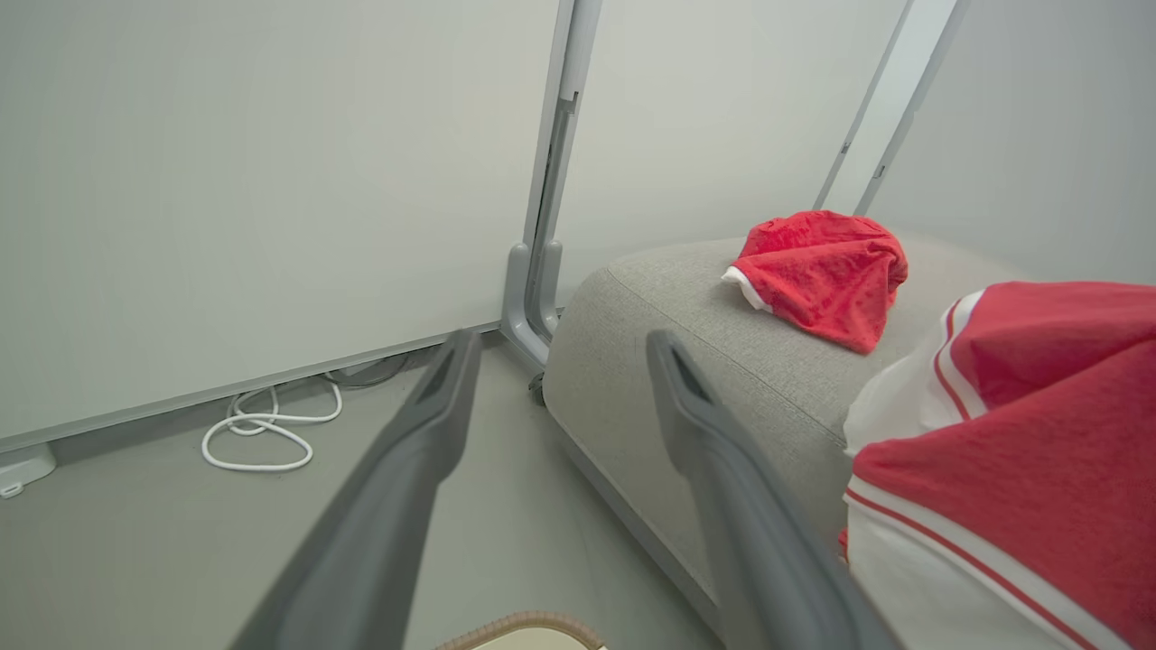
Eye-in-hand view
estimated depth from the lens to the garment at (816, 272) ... 423 millimeters.
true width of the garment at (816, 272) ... 158 millimeters.
